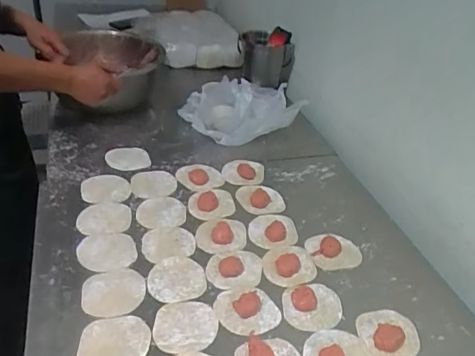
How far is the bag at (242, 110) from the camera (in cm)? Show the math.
Endpoints: (178, 113), (307, 102)
True size: about 29.5 cm
Apparent size = sqrt((307 - 178)^2 + (113 - 102)^2) = 129 px
Focal length: about 450 px
Depth = focal length * true size / apparent size = 450 * 29.5 / 129 = 102.9 cm
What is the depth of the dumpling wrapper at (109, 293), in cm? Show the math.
Endpoints: (81, 292), (146, 292)
True size: about 9.1 cm
Apparent size = 146 - 81 = 65 px
Depth = focal length * true size / apparent size = 450 * 9.1 / 65 = 63.0 cm
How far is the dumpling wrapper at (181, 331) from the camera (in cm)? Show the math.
Endpoints: (152, 328), (218, 328)
True size: about 8.8 cm
Apparent size = 218 - 152 = 66 px
Depth = focal length * true size / apparent size = 450 * 8.8 / 66 = 60.0 cm
